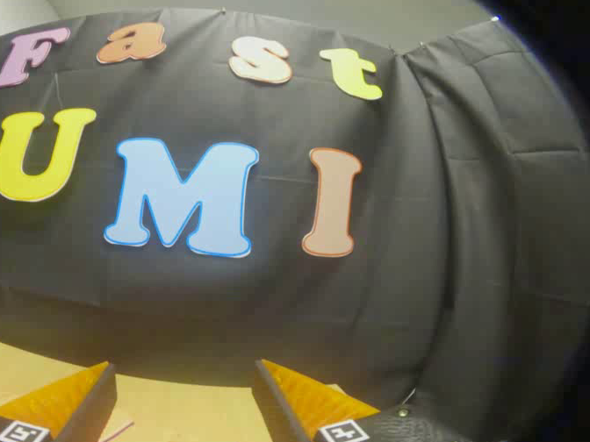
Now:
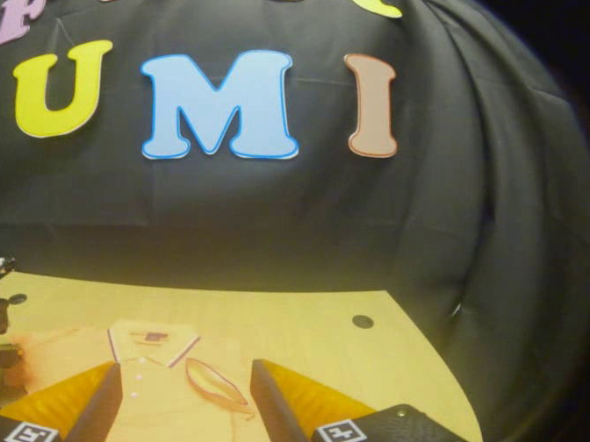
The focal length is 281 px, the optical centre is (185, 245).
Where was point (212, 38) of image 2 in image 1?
[189, 123]
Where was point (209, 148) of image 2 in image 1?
[167, 241]
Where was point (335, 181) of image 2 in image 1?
[286, 279]
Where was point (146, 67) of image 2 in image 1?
[122, 148]
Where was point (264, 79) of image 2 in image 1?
[229, 175]
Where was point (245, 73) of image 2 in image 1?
[212, 167]
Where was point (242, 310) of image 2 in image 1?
[180, 402]
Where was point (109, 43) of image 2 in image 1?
[93, 113]
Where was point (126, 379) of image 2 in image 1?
out of view
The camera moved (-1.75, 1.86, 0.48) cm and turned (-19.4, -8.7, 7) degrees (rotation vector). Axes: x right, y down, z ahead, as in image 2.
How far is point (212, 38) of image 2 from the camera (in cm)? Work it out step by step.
Match in image 1: (189, 123)
Lens distortion: too large to triangulate
Estimated depth ≈ 49.0 cm
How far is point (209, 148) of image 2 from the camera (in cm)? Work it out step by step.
Match in image 1: (167, 241)
Lens distortion: too large to triangulate
Estimated depth ≈ 58.9 cm
